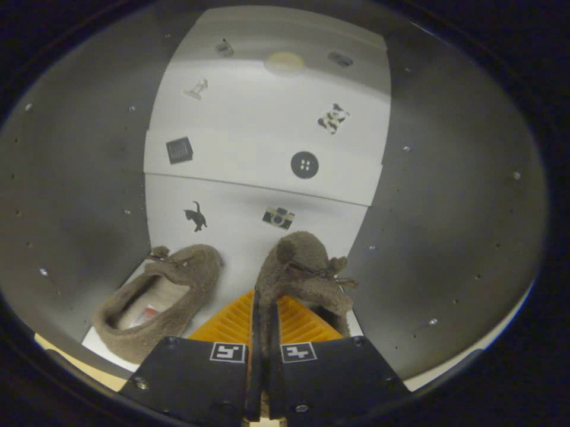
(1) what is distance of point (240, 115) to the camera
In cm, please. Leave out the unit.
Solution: 21.2
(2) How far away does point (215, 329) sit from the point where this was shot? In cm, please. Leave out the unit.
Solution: 7.6
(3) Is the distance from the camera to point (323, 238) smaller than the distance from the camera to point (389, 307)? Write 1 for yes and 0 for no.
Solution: 0
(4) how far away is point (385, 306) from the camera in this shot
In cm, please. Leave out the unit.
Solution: 19.5
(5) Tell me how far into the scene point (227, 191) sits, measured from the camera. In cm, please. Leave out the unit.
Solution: 25.0
